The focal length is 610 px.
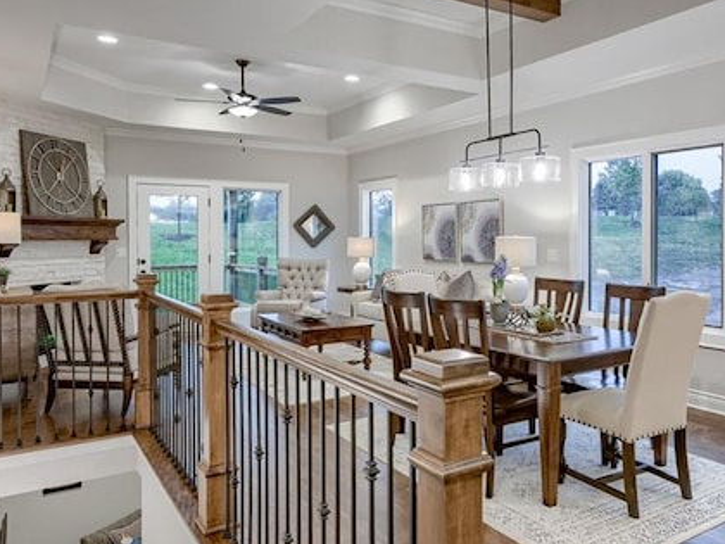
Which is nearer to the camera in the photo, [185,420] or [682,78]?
[185,420]

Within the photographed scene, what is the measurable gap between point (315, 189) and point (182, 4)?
559 cm

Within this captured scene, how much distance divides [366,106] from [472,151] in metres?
1.55

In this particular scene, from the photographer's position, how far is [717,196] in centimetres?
447

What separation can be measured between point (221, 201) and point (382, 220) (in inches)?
85.9

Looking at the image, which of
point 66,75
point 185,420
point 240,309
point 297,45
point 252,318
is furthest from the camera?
point 240,309

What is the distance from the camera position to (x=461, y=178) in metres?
4.23

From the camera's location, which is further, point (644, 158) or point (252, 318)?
point (252, 318)

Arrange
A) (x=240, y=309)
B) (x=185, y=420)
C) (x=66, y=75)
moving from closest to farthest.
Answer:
(x=185, y=420)
(x=66, y=75)
(x=240, y=309)

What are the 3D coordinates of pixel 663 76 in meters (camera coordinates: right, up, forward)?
(2.42, 1.57, 4.66)

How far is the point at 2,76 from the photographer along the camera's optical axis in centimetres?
500

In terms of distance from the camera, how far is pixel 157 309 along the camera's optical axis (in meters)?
4.10

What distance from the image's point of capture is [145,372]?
165 inches

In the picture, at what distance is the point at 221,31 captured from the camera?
3866 millimetres

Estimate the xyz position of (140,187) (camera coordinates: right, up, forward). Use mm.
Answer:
(-2701, 1050, 7828)

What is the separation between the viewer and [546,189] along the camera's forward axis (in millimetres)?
5862

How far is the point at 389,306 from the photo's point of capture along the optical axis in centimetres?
367

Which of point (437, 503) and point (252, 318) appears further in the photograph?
point (252, 318)

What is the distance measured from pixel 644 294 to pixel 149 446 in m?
3.27

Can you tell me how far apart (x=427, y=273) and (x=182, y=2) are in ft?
14.7

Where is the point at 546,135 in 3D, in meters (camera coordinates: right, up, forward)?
(1.81, 1.34, 5.81)

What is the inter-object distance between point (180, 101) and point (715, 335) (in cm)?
579

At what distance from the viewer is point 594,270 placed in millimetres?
5516
